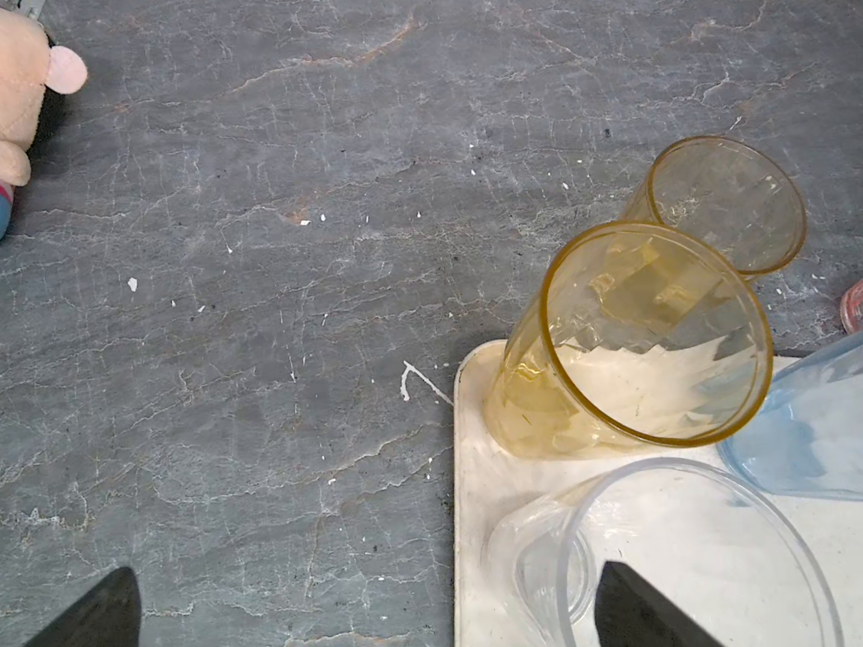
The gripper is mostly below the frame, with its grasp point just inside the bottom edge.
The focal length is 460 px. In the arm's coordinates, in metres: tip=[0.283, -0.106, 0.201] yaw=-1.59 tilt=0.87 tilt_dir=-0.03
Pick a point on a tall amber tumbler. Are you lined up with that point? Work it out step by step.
Tall amber tumbler: pixel (582, 397)
Going straight down, the gripper lands at: (359, 567)
Offset right in the picture ≈ 0.076 m
Offset up in the picture ≈ 0.053 m
Picture right, in the arm's axes = (cos(yaw), sin(yaw)) = (cos(-1.59), sin(-1.59)) = (-0.019, -1.000)
Picture up, in the arm's axes = (-sin(yaw), cos(yaw)) = (1.000, -0.019)
Move = offset right × picture right + offset up × picture up = 0.076 × (-0.019, -1.000) + 0.053 × (1.000, -0.019) = (0.052, -0.077) m
Target = tip + move = (0.283, -0.106) + (0.052, -0.077) = (0.335, -0.183) m
Length of the move = √(0.052² + (-0.077)²) = 0.093 m
Lined up (within 0.02 m)? 0.093 ≥ 0.02, so no
